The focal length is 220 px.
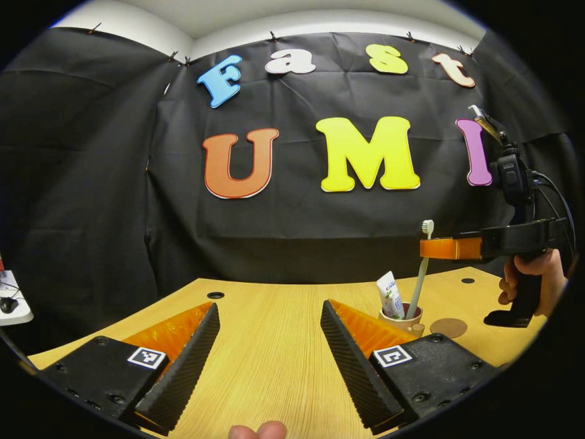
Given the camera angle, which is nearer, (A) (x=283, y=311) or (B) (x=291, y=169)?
(A) (x=283, y=311)

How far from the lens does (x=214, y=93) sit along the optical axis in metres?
0.74

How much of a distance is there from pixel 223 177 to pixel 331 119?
18.02 inches

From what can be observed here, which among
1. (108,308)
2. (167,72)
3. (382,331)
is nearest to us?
(382,331)

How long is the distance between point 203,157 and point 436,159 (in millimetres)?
897

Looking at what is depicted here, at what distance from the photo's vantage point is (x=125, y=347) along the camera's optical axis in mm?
56

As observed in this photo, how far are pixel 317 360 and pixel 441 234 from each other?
0.65 metres

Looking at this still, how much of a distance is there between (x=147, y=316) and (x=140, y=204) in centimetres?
48.2

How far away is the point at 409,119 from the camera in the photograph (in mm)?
668

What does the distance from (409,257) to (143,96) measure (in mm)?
1263

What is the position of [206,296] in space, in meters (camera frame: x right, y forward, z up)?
(-0.245, 0.547, -0.257)

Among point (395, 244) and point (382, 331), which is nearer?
point (382, 331)

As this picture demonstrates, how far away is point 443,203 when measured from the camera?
636 mm

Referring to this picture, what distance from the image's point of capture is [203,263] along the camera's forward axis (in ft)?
2.39

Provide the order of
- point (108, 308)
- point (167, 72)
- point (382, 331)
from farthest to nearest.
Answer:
1. point (167, 72)
2. point (108, 308)
3. point (382, 331)

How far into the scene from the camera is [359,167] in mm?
685

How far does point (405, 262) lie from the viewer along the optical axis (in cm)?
67.2

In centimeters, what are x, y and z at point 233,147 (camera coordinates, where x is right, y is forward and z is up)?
(-21.5, 72.4, 30.1)

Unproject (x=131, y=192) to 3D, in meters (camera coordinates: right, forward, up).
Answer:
(-0.577, 0.605, 0.111)

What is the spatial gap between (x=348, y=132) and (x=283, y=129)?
0.767ft

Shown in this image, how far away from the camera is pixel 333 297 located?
1.889 ft

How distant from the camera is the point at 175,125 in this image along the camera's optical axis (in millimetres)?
683
